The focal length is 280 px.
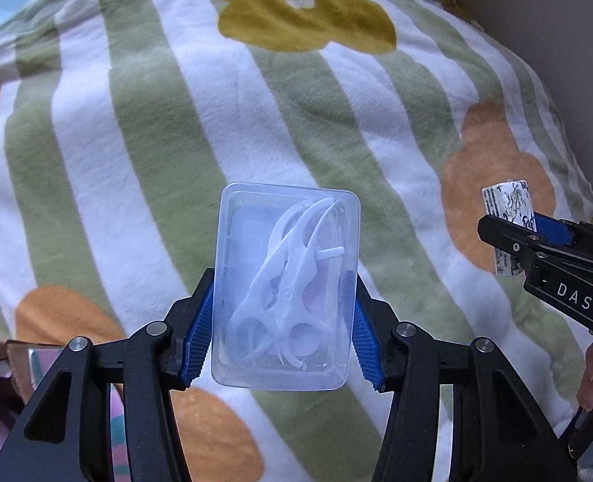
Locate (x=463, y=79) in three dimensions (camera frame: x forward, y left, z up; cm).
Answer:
(28.0, -23.2, 20.8)

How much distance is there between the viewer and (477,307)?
0.26 metres

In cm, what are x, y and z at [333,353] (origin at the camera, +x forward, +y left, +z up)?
(10.8, -1.5, -4.7)

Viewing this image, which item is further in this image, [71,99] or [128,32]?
[128,32]

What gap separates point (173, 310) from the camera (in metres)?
0.09

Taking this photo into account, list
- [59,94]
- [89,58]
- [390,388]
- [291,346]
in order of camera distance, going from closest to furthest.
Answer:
[390,388], [291,346], [59,94], [89,58]

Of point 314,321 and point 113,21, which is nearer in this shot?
point 314,321

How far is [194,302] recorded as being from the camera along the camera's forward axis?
9.1 centimetres

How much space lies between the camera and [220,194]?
221 millimetres

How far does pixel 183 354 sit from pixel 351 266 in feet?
0.24

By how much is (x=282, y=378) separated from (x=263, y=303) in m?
0.03

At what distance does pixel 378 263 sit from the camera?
24.9 centimetres

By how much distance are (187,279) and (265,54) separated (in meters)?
0.22

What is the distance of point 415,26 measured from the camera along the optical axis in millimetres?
291

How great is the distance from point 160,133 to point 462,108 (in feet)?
1.15

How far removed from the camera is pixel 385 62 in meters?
0.26

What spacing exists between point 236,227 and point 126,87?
7.78 inches

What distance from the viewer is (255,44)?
0.740ft

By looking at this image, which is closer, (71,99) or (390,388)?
(390,388)

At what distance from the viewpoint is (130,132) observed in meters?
0.19

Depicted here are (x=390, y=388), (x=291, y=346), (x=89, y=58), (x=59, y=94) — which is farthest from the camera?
(x=89, y=58)

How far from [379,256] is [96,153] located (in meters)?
0.27

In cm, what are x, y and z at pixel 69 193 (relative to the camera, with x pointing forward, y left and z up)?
(18.3, 19.9, 3.5)
